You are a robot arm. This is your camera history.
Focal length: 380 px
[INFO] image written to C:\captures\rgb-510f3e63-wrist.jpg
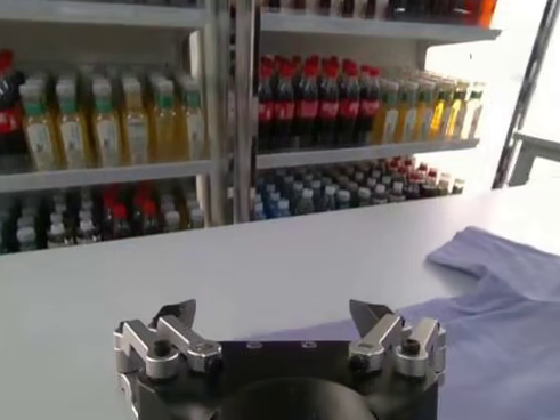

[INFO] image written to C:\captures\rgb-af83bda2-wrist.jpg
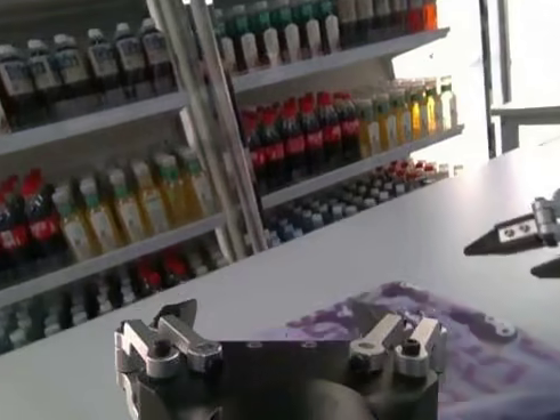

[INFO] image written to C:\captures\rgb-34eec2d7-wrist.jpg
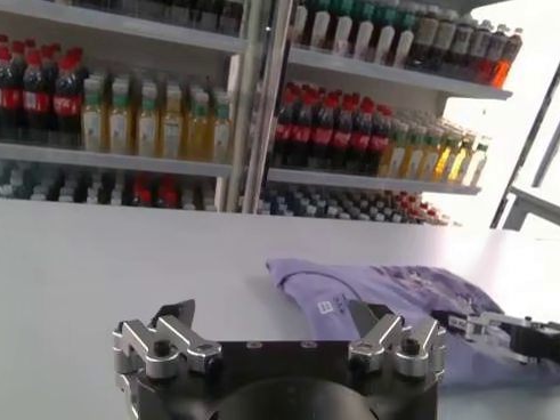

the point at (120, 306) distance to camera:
38 cm.
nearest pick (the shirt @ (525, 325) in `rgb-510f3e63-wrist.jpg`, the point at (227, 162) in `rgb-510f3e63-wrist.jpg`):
The shirt @ (525, 325) in `rgb-510f3e63-wrist.jpg`.
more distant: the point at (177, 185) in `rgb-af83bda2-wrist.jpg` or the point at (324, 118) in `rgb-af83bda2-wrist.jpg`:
The point at (324, 118) in `rgb-af83bda2-wrist.jpg`.
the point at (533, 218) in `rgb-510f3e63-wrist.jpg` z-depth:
60 cm.
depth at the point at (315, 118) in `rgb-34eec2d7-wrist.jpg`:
123 cm.
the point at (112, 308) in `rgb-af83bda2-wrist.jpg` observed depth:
102 cm.
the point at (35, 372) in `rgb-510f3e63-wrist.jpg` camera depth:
26 cm.
